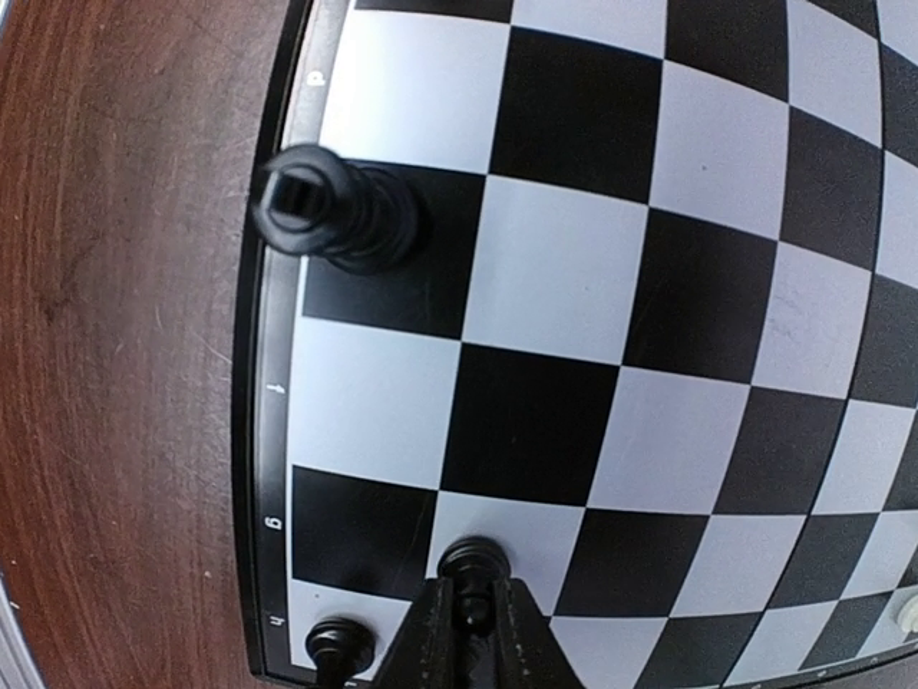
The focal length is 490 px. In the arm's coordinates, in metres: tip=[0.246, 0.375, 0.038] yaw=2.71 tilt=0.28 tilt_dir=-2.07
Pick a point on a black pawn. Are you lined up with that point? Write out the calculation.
Black pawn: at (339, 645)
Where the gripper would land: (473, 577)
Gap right in the image: about -0.032 m
Gap up in the image: about -0.019 m
Image right, in the arm's axes = (cos(yaw), sin(yaw)) = (cos(2.71), sin(2.71)) = (-0.908, 0.418)
Image up, in the arm's axes = (-sin(yaw), cos(yaw)) = (-0.418, -0.908)
Move = gap right * image right + gap up * image up = -0.032 * (-0.908, 0.418) + (-0.019) * (-0.418, -0.908) = (0.037, 0.004) m
Goal = tip + move = (0.246, 0.375) + (0.037, 0.004) = (0.283, 0.379) m
Distance to move = sqrt(0.037^2 + 0.004^2) = 0.037 m
Lined up (within 0.02 m)? 0.037 >= 0.02, so no
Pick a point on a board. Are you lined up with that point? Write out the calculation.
Board: at (636, 366)
Where the gripper would land: (473, 577)
Gap right in the image: about 0.033 m
Gap up in the image: about 0.048 m
Image right, in the arm's axes = (cos(yaw), sin(yaw)) = (cos(2.71), sin(2.71)) = (-0.908, 0.418)
Image up, in the arm's axes = (-sin(yaw), cos(yaw)) = (-0.418, -0.908)
Move = gap right * image right + gap up * image up = 0.033 * (-0.908, 0.418) + 0.048 * (-0.418, -0.908) = (-0.050, -0.030) m
Goal = tip + move = (0.246, 0.375) + (-0.050, -0.030) = (0.196, 0.345) m
Distance to move = sqrt((-0.050)^2 + (-0.030)^2) = 0.058 m
Lined up (within 0.02 m)? 0.058 >= 0.02, so no
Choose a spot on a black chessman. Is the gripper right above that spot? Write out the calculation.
Black chessman: at (349, 214)
Where the gripper would land: (473, 577)
Gap right in the image: about -0.013 m
Gap up in the image: about 0.074 m
Image right, in the arm's axes = (cos(yaw), sin(yaw)) = (cos(2.71), sin(2.71)) = (-0.908, 0.418)
Image up, in the arm's axes = (-sin(yaw), cos(yaw)) = (-0.418, -0.908)
Move = gap right * image right + gap up * image up = -0.013 * (-0.908, 0.418) + 0.074 * (-0.418, -0.908) = (-0.019, -0.073) m
Goal = tip + move = (0.246, 0.375) + (-0.019, -0.073) = (0.227, 0.302) m
Distance to move = sqrt((-0.019)^2 + (-0.073)^2) = 0.075 m
Lined up (within 0.02 m)? 0.075 >= 0.02, so no
